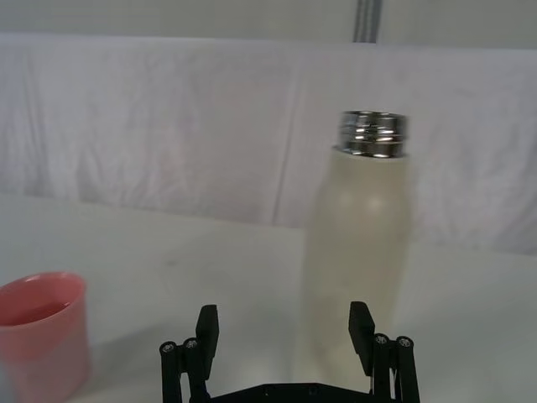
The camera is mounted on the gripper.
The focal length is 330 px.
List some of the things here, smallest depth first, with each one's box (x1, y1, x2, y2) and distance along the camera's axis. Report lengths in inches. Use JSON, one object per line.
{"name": "cream metal bottle", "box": [294, 112, 410, 390], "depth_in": 7.6}
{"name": "pink cup", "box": [0, 272, 90, 403], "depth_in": 9.1}

